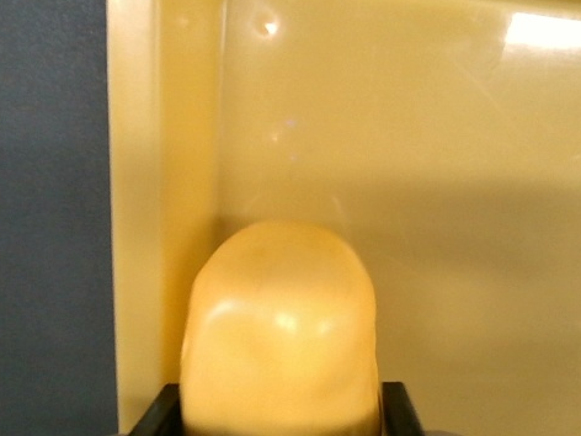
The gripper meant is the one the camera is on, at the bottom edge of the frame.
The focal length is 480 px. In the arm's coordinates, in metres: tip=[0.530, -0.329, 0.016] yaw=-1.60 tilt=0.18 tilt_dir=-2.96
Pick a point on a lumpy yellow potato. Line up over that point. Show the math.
Lumpy yellow potato: at (281, 350)
Spot straight below the gripper: (285, 424)
Error right in the image ≈ 0.002 m
Error up in the image ≈ 0.047 m
Image right, in the arm's axes = (cos(yaw), sin(yaw)) = (cos(-1.60), sin(-1.60)) = (-0.029, -1.000)
Image up, in the arm's axes = (-sin(yaw), cos(yaw)) = (1.000, -0.029)
Move = error right × image right + error up × image up = 0.002 × (-0.029, -1.000) + 0.047 × (1.000, -0.029) = (0.047, -0.003) m
Goal = tip + move = (0.530, -0.329) + (0.047, -0.003) = (0.577, -0.332) m
Distance to move = √(0.047² + (-0.003)²) = 0.047 m
Already lined up (within 0.02 m)? 0.047 ≥ 0.02, so no
